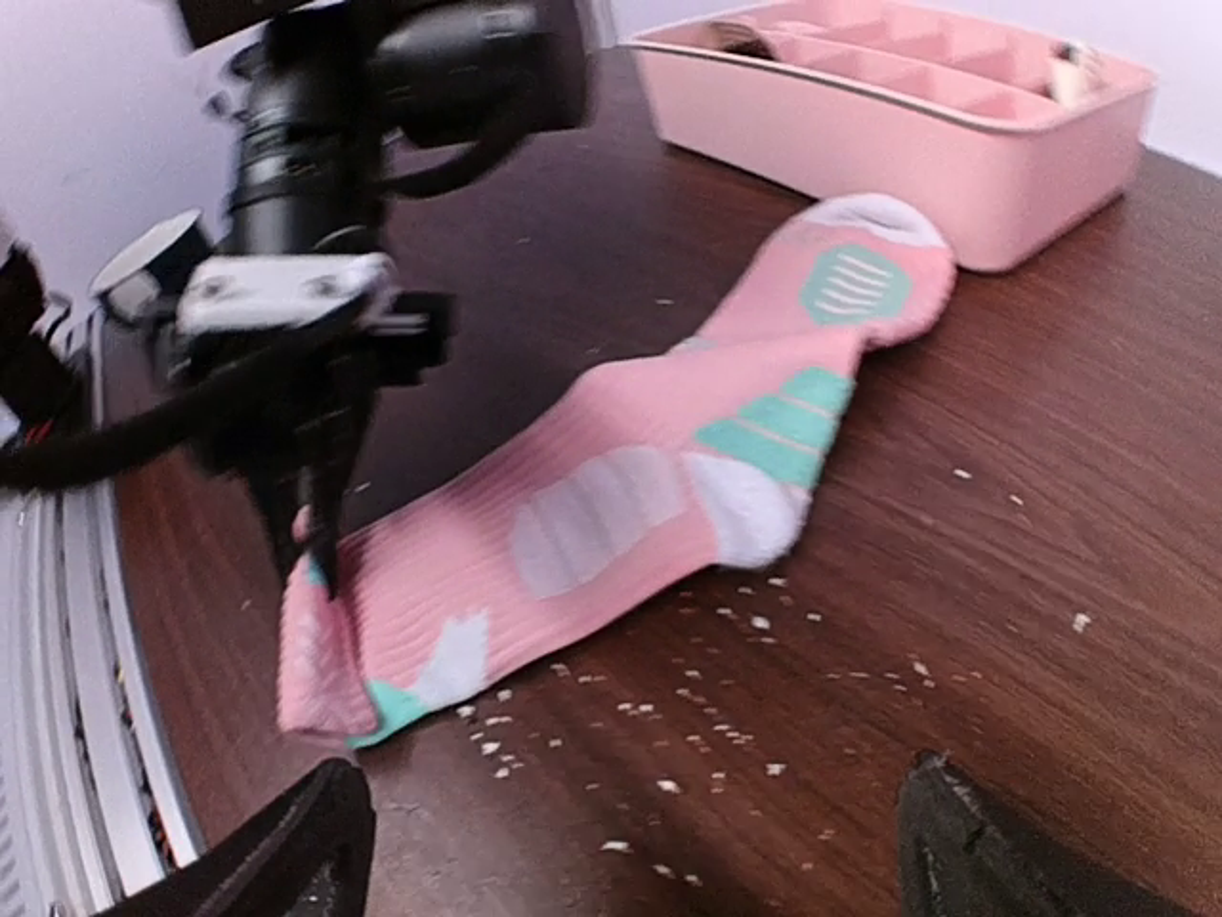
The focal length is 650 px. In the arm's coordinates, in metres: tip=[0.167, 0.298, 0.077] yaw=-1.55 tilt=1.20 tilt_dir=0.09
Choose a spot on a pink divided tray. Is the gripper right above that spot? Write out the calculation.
Pink divided tray: pixel (923, 106)
Going straight down, the gripper lands at: (683, 862)
Error right in the image ≈ 0.138 m
Error up in the image ≈ 0.242 m
Image right, in the arm's axes = (cos(yaw), sin(yaw)) = (cos(-1.55), sin(-1.55)) = (0.021, -1.000)
Image up, in the arm's axes = (-sin(yaw), cos(yaw)) = (1.000, 0.021)
Move = error right × image right + error up × image up = 0.138 × (0.021, -1.000) + 0.242 × (1.000, 0.021) = (0.245, -0.133) m
New position = tip + move = (0.167, 0.298) + (0.245, -0.133) = (0.412, 0.165) m
Distance to move = √(0.245² + (-0.133)²) = 0.279 m
Lined up (within 0.02 m)? 0.279 ≥ 0.02, so no
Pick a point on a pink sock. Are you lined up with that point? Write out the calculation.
Pink sock: pixel (673, 467)
Going straight down, the gripper lands at: (683, 862)
Error right in the image ≈ 0.006 m
Error up in the image ≈ 0.116 m
Image right, in the arm's axes = (cos(yaw), sin(yaw)) = (cos(-1.55), sin(-1.55)) = (0.021, -1.000)
Image up, in the arm's axes = (-sin(yaw), cos(yaw)) = (1.000, 0.021)
Move = error right × image right + error up × image up = 0.006 × (0.021, -1.000) + 0.116 × (1.000, 0.021) = (0.116, -0.004) m
New position = tip + move = (0.167, 0.298) + (0.116, -0.004) = (0.283, 0.294) m
Distance to move = √(0.116² + (-0.004)²) = 0.116 m
Lined up (within 0.02 m)? 0.116 ≥ 0.02, so no
